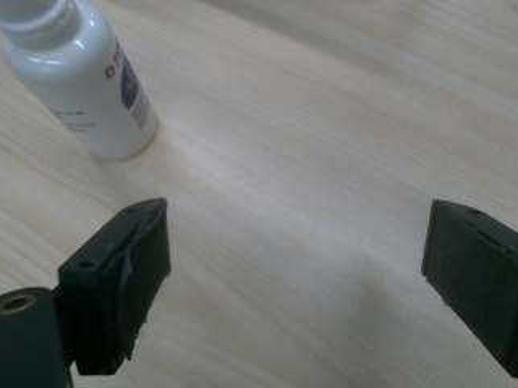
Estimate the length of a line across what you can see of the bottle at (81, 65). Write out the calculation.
Actual size ≈ 2.9 cm
Edge pixels: (30, 92), (120, 46)
Apparent size = √((120 − 30)² + (92 − 46)²) = 101 px
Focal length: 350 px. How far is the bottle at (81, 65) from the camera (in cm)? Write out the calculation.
Distance = focal length × actual size / apparent size = 350 × 2.9 / 101 = 10.0 cm
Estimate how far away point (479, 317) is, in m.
0.076
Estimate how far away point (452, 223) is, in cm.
8.4
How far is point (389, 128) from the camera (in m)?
0.150
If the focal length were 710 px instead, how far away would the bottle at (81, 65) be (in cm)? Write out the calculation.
Distance = focal length × actual size / apparent size = 710 × 2.9 / 101 = 20.4 cm
